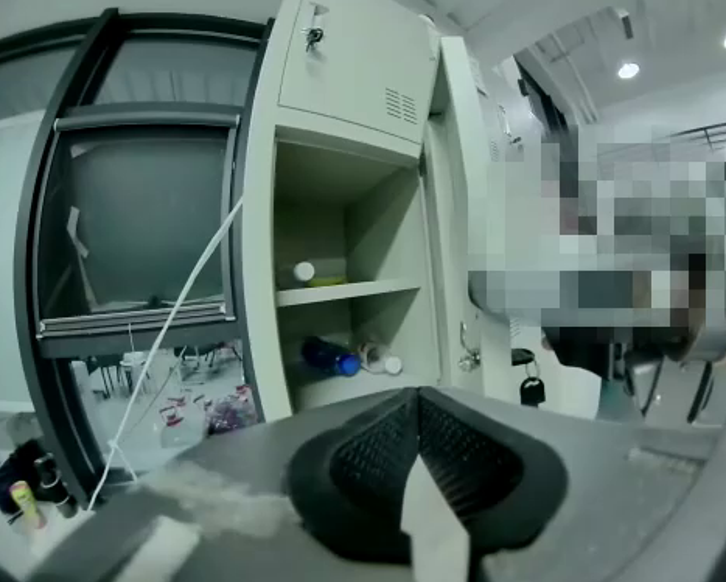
[INFO] pixel 265,277 camera range: 25.7 cm.
[INFO] farther from camera (pixel 196,190 vs pixel 349,248): Pixel 196,190.
[INFO] estimated 3D distance, pixel 265,277 to pixel 403,411: 21.5 cm.
[INFO] pixel 403,411 camera range: 9.3 cm.
[INFO] pixel 223,302 depth estimate: 85.1 cm.
[INFO] pixel 551,377 depth (from camera): 62.0 cm.
